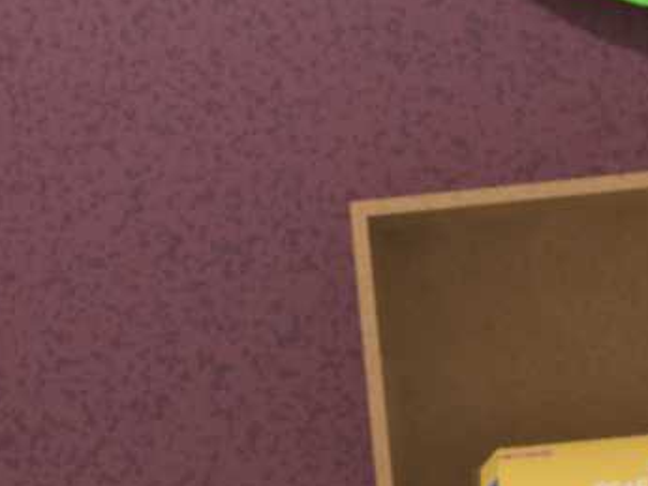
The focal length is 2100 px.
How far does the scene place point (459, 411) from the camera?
0.737m

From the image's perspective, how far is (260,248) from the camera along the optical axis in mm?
751

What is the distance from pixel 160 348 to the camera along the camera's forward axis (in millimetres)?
752

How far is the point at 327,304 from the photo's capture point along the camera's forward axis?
2.451 ft

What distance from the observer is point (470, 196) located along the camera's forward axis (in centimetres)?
66.9

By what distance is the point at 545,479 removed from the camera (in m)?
0.670

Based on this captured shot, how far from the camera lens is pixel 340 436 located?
744 mm

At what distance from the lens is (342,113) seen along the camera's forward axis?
750mm

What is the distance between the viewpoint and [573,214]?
737mm
